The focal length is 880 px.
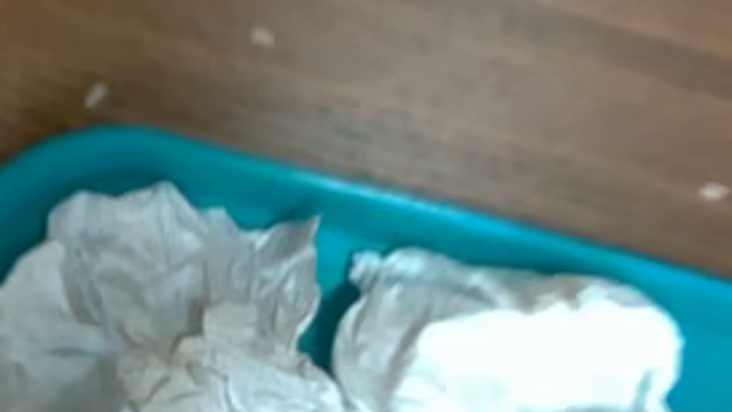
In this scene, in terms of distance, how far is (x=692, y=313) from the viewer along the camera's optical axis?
25.2 cm

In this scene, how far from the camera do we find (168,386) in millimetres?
212

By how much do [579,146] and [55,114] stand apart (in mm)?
141

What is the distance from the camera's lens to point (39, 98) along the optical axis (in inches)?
8.76

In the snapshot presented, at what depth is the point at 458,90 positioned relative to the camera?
24.4 centimetres

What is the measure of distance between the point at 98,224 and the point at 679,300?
15.3 cm

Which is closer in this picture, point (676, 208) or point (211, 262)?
point (211, 262)

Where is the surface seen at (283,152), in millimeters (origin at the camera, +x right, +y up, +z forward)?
(-23, 14, 237)

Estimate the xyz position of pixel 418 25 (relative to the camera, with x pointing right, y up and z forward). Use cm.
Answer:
(1.3, 4.7, 24.1)

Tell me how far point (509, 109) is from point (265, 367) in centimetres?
9.6

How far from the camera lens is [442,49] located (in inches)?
9.55

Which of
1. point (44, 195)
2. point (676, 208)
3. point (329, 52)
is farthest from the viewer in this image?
point (676, 208)

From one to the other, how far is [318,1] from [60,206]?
86 mm

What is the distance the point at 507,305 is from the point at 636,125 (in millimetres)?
72

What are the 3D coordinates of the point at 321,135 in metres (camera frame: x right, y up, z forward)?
(-0.013, 0.019, 0.238)

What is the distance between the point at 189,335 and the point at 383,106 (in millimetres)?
80

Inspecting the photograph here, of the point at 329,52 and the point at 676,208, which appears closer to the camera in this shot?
the point at 329,52

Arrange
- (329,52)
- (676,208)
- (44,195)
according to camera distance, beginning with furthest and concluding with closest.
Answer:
(676,208) → (329,52) → (44,195)

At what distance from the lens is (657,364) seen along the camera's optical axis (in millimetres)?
225

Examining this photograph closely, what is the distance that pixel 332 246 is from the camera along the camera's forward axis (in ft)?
0.775

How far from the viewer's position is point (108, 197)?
213 millimetres

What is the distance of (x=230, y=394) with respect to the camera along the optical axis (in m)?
0.212
